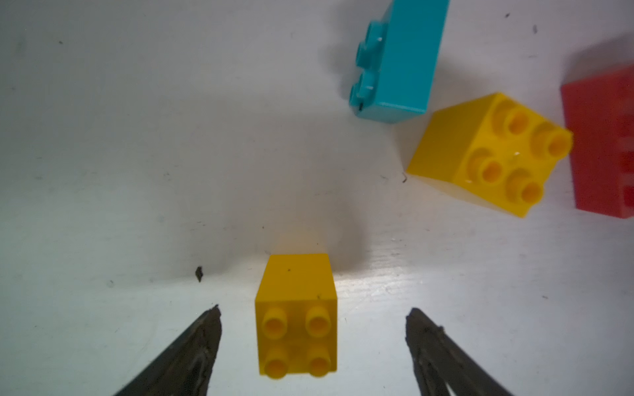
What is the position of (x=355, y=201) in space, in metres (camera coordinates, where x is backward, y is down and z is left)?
(-0.118, 0.003, -0.022)

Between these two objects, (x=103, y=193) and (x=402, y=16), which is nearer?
(x=402, y=16)

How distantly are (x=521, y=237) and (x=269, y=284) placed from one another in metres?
0.138

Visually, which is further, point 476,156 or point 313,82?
point 313,82

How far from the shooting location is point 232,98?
106 mm

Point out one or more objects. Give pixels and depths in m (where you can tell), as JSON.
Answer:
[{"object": "longer red brick", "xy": [604, 143]}, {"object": "yellow brick", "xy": [296, 319], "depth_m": 0.085}, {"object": "teal brick", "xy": [397, 62], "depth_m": 0.079}]

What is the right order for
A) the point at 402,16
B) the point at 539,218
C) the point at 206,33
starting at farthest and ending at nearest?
the point at 539,218
the point at 206,33
the point at 402,16

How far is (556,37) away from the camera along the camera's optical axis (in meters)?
0.105

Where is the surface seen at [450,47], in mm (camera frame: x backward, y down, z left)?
(-105, -65, -64)

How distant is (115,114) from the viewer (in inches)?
4.18

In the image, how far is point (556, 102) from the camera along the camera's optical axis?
0.364 ft

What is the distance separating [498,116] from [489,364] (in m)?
0.147

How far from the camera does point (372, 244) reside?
123 mm

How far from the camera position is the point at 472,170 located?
0.077m

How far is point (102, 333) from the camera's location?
0.127 meters

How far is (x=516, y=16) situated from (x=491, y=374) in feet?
0.619

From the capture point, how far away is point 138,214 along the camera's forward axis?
11.5cm
